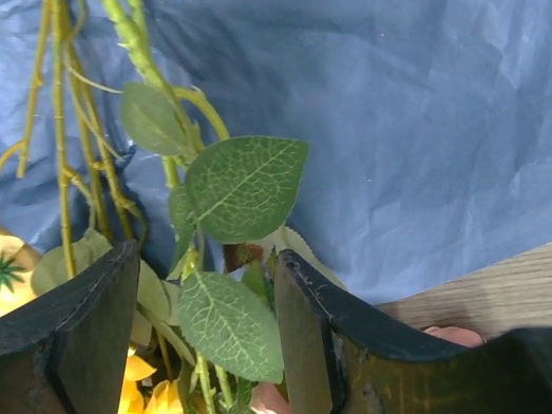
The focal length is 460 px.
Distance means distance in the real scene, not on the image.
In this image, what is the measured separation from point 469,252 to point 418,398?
12.2 centimetres

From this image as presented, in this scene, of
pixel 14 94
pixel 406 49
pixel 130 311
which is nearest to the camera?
pixel 130 311

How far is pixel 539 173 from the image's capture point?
152 mm

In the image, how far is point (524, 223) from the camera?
0.157 meters

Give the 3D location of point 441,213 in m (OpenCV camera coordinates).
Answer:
(0.056, 0.002, 0.165)

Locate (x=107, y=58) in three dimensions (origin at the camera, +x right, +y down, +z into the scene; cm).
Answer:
(-6.4, -5.7, 16.6)

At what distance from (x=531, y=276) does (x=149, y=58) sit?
0.177 m

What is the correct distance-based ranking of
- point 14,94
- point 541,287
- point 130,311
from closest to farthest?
point 130,311
point 14,94
point 541,287

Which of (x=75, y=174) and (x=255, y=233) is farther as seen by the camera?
(x=75, y=174)

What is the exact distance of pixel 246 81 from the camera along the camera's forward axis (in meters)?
0.170

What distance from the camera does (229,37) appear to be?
160mm

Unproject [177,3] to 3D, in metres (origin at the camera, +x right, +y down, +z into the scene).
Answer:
(-0.034, -0.071, 0.154)

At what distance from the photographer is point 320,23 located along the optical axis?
15.2 cm

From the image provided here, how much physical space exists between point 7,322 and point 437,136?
5.41 inches

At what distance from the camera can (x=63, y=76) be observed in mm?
168

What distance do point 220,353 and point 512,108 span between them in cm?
12.1

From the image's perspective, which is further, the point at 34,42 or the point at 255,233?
the point at 34,42

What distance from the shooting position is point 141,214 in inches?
7.65

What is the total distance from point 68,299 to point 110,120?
107 millimetres

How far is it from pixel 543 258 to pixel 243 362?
130mm

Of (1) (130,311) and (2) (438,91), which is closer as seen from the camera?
(1) (130,311)

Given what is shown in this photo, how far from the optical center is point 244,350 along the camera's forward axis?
155mm

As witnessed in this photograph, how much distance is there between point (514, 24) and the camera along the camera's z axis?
140 mm
